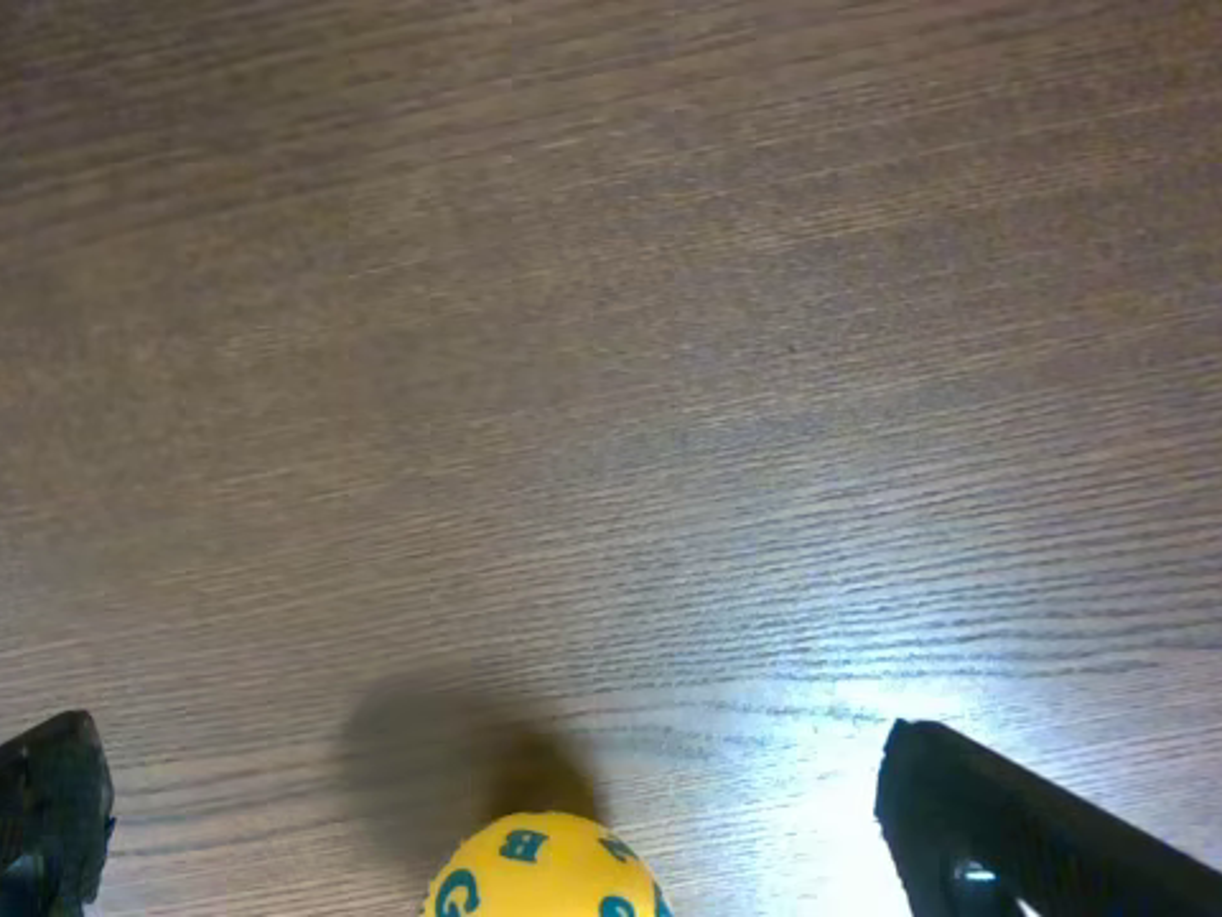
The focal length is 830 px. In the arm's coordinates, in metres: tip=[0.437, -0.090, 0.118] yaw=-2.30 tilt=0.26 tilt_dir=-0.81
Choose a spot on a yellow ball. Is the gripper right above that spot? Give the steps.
Yellow ball: at (543, 867)
Where the gripper would land: (496, 506)
Gap right in the picture ~ 0.011 m
Gap up in the picture ~ -0.076 m
Picture right, in the arm's axes = (cos(yaw), sin(yaw)) = (cos(-2.30), sin(-2.30)) = (-0.666, -0.746)
Picture up, in the arm's axes = (-sin(yaw), cos(yaw)) = (0.746, -0.666)
Move = gap right * picture right + gap up * picture up = 0.011 * (-0.666, -0.746) + (-0.076) * (0.746, -0.666) = (-0.064, 0.042) m
New position = tip + move = (0.437, -0.090) + (-0.064, 0.042) = (0.373, -0.048) m
Distance to move = sqrt((-0.064)**2 + 0.042**2) = 0.077 m
Lined up (within 0.02 m)? 0.077 >= 0.02, so no
